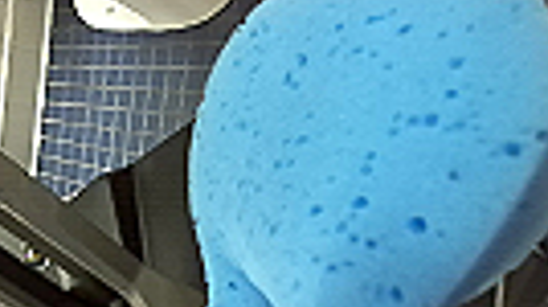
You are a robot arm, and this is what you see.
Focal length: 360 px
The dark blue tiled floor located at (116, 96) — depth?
85.0 cm
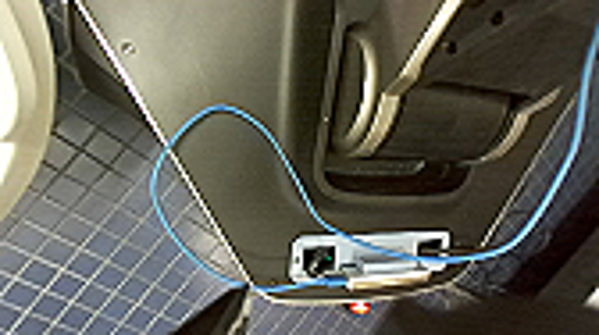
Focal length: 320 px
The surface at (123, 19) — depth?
27.5 cm
